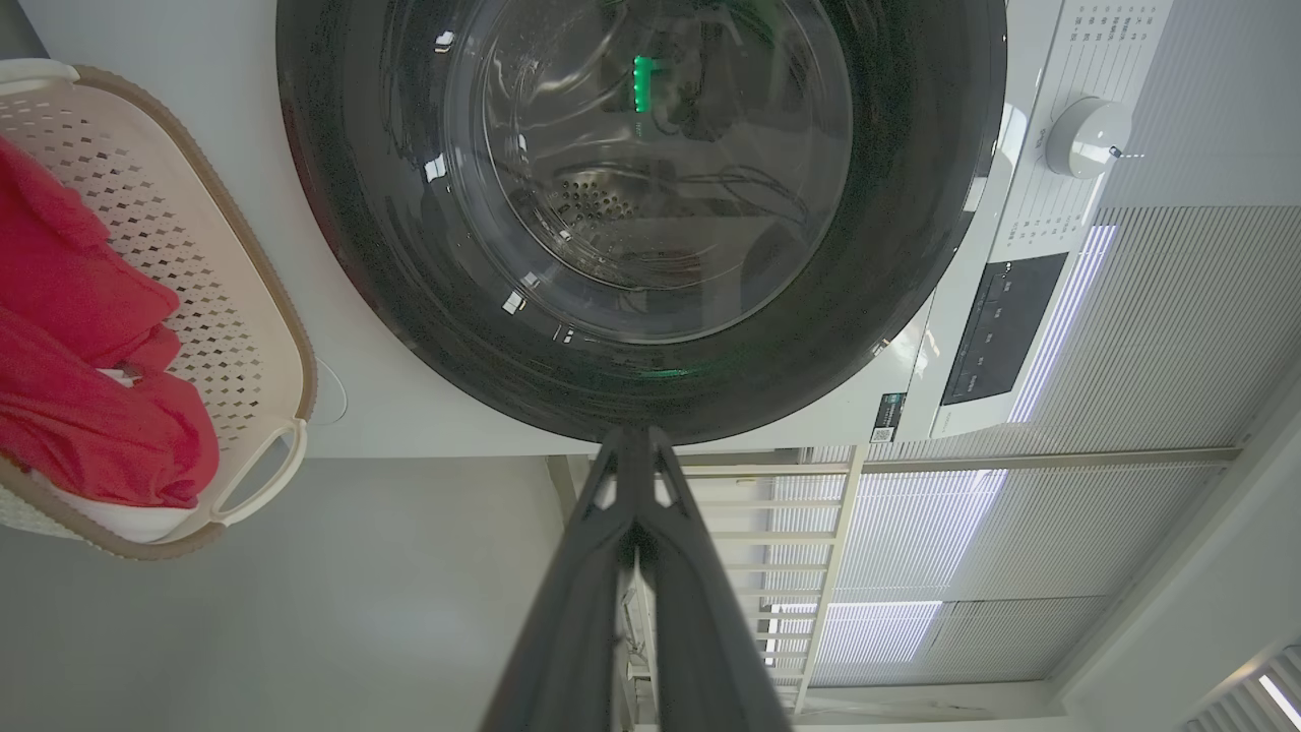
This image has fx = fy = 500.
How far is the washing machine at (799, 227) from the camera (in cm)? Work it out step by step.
True size ≈ 62.3 cm
Opposite edges: (320, 227), (1092, 227)
Apparent size = 1092 - 320 = 772 px
Depth = focal length × true size / apparent size = 500 × 62.3 / 772 = 40.3 cm
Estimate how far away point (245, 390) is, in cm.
44.5
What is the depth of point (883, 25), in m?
0.30
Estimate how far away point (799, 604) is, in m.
2.32
